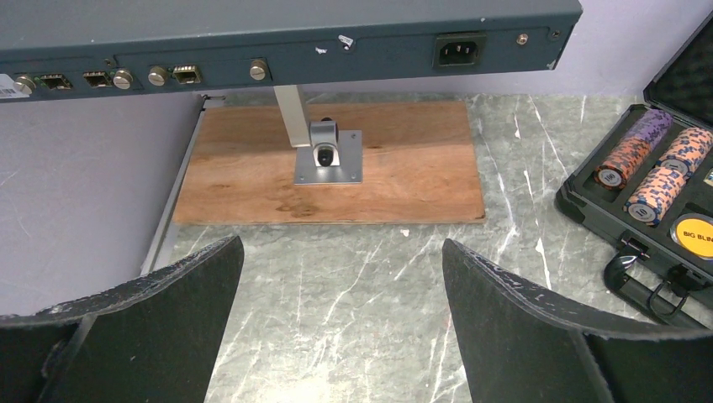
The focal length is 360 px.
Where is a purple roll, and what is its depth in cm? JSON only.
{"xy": [649, 129], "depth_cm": 48.1}
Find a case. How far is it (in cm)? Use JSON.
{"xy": [679, 90], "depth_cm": 50.7}
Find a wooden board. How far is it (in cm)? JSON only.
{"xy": [419, 188], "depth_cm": 51.9}
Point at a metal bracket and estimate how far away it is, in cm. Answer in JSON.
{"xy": [328, 163], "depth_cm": 51.2}
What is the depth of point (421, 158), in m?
0.55
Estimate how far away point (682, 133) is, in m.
0.49
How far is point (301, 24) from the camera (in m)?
0.22
